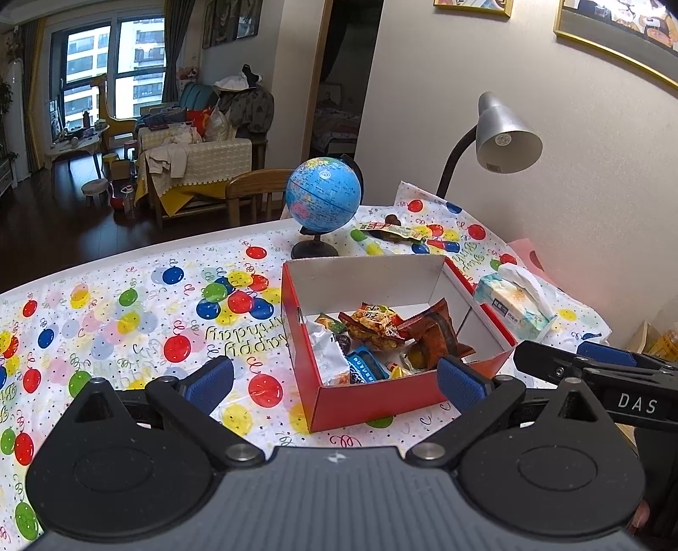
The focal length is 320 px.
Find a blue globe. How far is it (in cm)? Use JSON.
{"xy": [323, 190], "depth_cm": 51.4}
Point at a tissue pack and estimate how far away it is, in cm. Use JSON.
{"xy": [514, 304], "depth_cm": 50.8}
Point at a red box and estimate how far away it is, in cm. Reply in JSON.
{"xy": [403, 282], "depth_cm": 53.6}
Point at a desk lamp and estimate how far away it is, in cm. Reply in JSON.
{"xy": [507, 146], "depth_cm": 53.2}
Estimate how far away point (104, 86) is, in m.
2.825
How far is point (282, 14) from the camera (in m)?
1.494
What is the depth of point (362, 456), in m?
0.059
